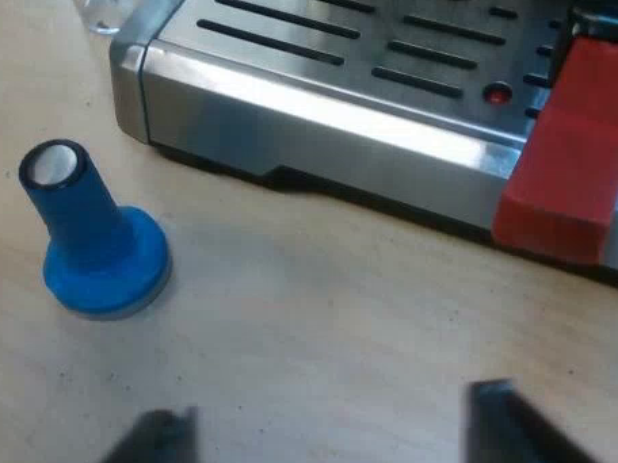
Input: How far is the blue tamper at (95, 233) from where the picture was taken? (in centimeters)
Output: 31.2
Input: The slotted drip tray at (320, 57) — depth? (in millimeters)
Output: 332
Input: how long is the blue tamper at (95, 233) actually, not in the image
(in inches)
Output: 2.9
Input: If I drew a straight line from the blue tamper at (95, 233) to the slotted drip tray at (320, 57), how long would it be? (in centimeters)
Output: 11.3
